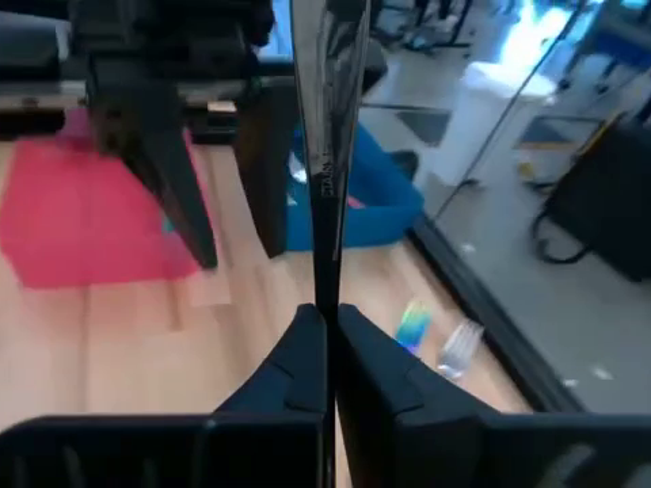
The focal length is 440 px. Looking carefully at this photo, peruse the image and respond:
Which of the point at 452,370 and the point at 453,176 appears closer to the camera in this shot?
the point at 452,370

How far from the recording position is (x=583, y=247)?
87.89 inches

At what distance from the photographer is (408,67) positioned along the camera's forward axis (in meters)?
3.785

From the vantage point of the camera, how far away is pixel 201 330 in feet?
1.312

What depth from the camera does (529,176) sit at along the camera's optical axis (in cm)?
278.0

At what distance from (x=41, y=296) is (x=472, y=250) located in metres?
1.943

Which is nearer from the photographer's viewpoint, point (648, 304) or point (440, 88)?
point (648, 304)

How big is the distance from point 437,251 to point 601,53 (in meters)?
4.036

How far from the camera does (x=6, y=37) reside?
0.142 metres

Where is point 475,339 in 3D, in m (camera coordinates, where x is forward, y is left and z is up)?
(0.475, -0.157, -0.101)

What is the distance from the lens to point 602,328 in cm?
188.3

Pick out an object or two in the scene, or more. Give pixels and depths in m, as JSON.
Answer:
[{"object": "dark metal utensil", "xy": [327, 161], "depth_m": 0.104}]

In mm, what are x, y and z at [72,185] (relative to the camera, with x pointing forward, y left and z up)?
(503, 303, 71)

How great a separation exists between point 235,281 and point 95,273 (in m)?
0.135

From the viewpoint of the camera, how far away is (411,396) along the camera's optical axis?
0.064 meters

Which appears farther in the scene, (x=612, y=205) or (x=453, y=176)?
(x=453, y=176)

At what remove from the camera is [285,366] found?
71mm

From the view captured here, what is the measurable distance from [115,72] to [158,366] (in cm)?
27.1
